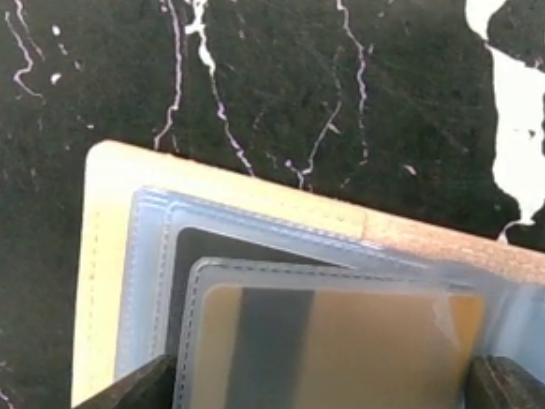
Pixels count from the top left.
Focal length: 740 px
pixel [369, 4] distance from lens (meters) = 0.14
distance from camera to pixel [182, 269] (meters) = 0.16
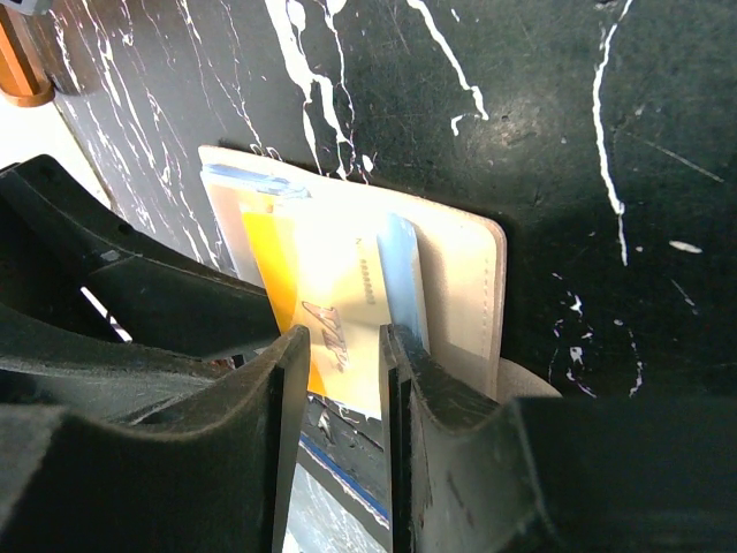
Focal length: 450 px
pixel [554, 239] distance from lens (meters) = 0.09
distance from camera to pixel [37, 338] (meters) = 0.12
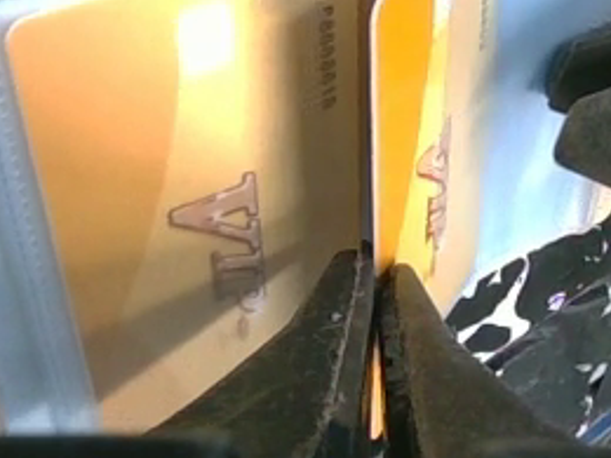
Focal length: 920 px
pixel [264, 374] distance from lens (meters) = 0.10
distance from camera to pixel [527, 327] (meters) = 0.24
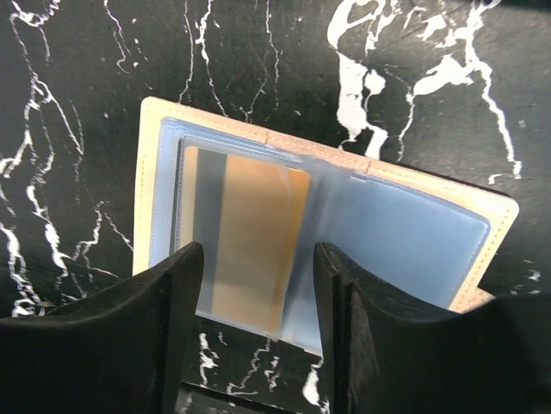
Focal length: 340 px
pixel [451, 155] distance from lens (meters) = 0.13
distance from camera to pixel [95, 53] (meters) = 0.15
